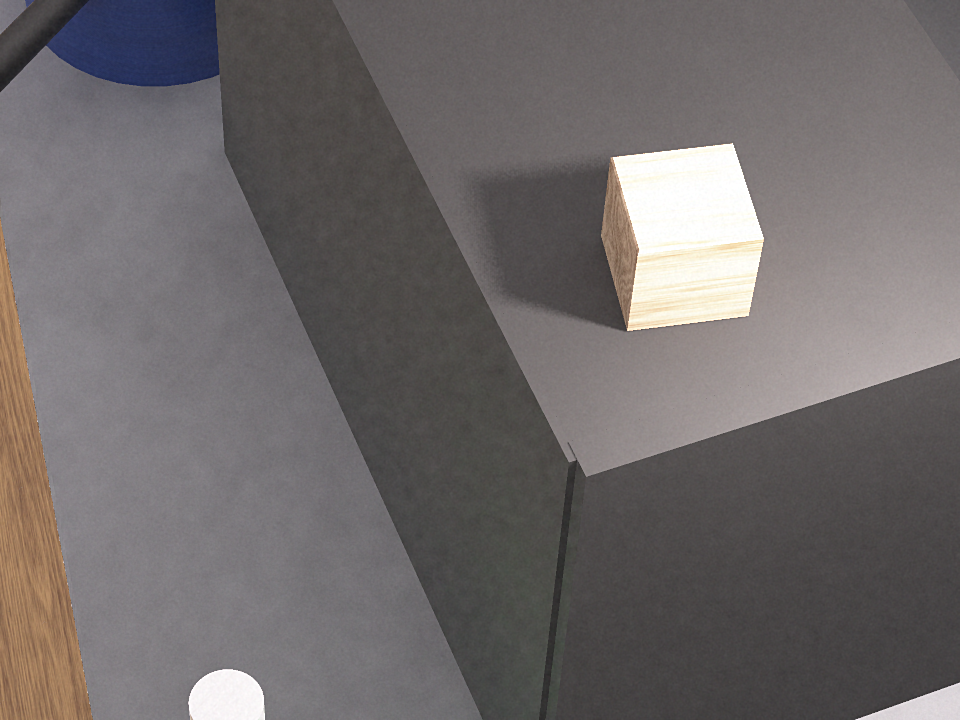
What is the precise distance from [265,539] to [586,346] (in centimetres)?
35.4

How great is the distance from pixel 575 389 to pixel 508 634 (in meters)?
0.19

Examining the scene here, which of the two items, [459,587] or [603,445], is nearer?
[603,445]

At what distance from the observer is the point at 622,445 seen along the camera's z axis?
999mm

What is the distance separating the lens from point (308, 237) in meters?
1.34

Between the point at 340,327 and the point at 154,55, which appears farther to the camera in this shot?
the point at 154,55

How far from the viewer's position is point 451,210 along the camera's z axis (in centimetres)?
106.9

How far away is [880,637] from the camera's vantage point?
1214 millimetres

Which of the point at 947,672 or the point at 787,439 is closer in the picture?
the point at 787,439

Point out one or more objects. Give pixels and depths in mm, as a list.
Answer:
- block [681,236]: 999 mm

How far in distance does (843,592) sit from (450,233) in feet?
0.85

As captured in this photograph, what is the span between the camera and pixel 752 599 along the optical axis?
44.45 inches

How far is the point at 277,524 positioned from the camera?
1.34 meters

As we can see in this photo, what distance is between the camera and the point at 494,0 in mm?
1145

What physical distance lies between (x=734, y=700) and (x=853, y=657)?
0.06 m

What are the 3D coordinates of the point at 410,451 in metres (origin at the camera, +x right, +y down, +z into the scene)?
(-0.034, 0.045, 1.252)

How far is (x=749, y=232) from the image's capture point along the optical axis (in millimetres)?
1002

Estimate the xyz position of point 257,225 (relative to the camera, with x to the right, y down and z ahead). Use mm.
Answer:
(-128, -78, 1459)
